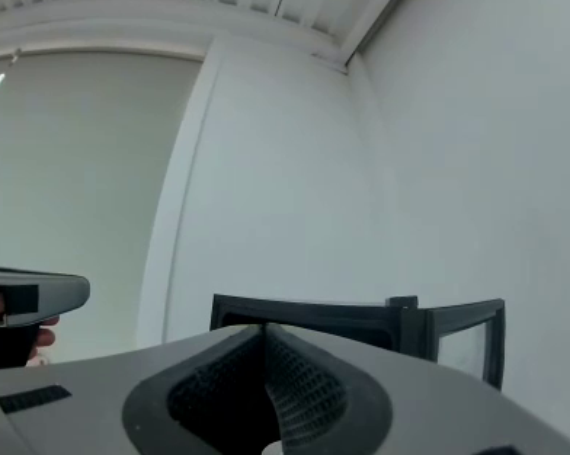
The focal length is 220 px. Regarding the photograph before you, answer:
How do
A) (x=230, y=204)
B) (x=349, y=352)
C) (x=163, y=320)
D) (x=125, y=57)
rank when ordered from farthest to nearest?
(x=125, y=57) > (x=230, y=204) > (x=163, y=320) > (x=349, y=352)

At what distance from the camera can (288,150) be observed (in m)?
1.079

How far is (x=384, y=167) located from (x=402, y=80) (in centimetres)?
57.4

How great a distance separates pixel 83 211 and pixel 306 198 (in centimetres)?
108.9

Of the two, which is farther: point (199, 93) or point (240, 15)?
point (240, 15)

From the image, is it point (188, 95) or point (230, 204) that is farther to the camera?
point (188, 95)

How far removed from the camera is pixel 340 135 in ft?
4.117

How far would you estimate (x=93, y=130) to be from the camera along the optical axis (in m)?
0.893

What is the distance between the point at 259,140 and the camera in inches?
40.74

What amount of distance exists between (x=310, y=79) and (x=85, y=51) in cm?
172.4

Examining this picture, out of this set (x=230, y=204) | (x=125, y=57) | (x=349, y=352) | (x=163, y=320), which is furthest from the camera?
(x=125, y=57)

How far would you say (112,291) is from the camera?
0.785m

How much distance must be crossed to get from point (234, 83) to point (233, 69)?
141 mm

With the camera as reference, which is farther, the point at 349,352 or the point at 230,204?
the point at 230,204

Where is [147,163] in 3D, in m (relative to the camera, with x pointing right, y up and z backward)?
(-0.712, 0.330, -0.981)

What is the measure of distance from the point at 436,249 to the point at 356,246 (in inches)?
14.39

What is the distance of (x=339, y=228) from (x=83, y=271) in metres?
1.218

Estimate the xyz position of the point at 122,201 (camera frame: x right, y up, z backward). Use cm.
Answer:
(-78.3, 12.0, -89.3)

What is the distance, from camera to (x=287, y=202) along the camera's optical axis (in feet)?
3.262

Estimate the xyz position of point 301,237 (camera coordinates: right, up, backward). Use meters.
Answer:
(0.075, -0.046, -0.974)

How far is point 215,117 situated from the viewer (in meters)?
0.983

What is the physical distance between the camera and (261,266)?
0.873 m

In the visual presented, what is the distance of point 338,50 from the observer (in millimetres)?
1432
